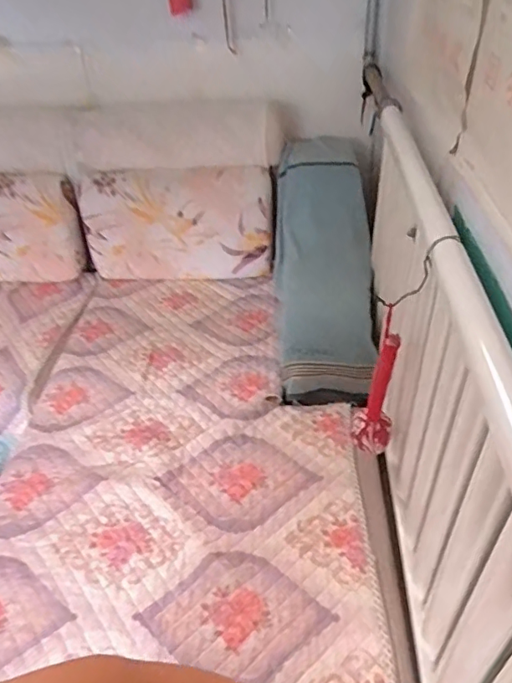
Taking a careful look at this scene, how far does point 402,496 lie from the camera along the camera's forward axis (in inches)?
36.61

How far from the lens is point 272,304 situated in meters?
1.453

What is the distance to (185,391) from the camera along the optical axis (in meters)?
1.255

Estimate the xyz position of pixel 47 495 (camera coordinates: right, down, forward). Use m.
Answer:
(-0.422, 0.311, 1.047)

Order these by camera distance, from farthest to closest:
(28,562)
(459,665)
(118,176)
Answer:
(118,176), (28,562), (459,665)

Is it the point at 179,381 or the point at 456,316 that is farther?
the point at 179,381

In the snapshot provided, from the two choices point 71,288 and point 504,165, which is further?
point 71,288

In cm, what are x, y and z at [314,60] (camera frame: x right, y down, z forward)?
(18.6, -89.6, 165.1)

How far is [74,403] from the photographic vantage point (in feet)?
4.042

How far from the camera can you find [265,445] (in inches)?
43.92

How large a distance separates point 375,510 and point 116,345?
0.767m

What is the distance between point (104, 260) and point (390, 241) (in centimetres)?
84.0

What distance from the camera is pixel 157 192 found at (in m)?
1.470

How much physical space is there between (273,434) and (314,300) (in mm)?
321

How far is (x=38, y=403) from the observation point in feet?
4.062

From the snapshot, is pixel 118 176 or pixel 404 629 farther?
pixel 118 176

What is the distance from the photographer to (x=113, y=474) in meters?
1.080

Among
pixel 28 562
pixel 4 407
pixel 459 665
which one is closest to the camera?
pixel 459 665

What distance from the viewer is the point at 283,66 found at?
1.646 metres

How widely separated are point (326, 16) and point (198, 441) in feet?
4.311

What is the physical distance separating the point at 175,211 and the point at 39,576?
97.3cm

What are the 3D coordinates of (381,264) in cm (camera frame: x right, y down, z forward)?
(29.6, -18.0, 121.5)

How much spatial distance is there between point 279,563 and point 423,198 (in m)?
0.664
